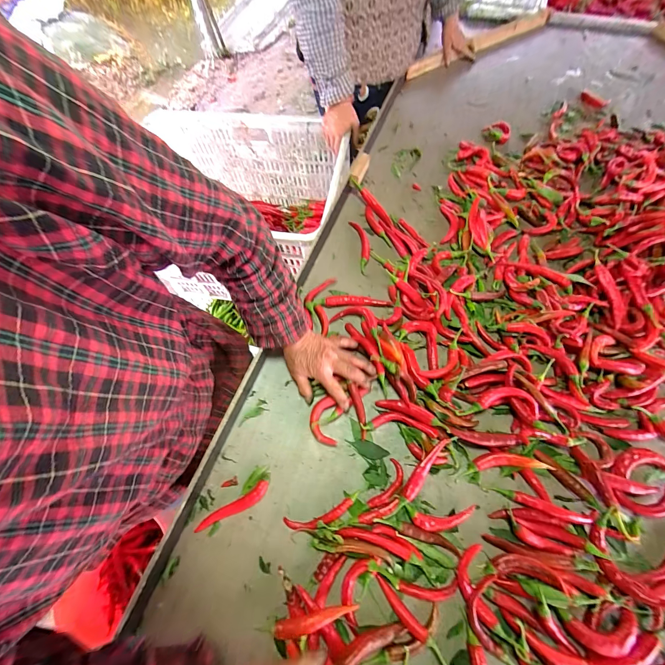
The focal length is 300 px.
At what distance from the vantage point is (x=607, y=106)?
34.62 inches

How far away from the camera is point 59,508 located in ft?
0.703

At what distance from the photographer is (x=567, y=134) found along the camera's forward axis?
2.690 feet

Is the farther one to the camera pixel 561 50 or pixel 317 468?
pixel 561 50

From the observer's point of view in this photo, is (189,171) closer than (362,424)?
Yes

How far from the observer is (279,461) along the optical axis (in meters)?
0.462

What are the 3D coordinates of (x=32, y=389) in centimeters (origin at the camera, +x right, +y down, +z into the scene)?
(-16.1, 3.1, 15.8)

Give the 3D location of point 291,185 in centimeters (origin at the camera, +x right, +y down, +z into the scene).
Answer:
(-14.4, -51.1, 104.3)

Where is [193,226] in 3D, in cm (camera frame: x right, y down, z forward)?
(-13.5, -10.2, 28.8)

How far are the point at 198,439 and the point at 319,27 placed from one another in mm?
850

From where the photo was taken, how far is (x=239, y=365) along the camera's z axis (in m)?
0.592

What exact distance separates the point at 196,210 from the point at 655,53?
64.27 inches

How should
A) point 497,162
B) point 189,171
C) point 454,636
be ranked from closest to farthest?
point 189,171
point 454,636
point 497,162

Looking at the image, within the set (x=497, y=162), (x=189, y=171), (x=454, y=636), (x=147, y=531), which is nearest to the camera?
(x=189, y=171)

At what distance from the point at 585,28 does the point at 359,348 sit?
5.094ft

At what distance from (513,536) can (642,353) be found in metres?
0.393

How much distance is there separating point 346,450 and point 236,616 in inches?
9.93

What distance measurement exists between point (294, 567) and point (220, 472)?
17.0 cm

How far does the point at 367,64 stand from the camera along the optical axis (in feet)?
2.582

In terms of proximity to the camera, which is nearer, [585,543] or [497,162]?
[585,543]

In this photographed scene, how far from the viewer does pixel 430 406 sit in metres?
0.483

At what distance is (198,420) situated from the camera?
0.414m

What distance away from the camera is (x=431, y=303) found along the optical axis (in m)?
0.564
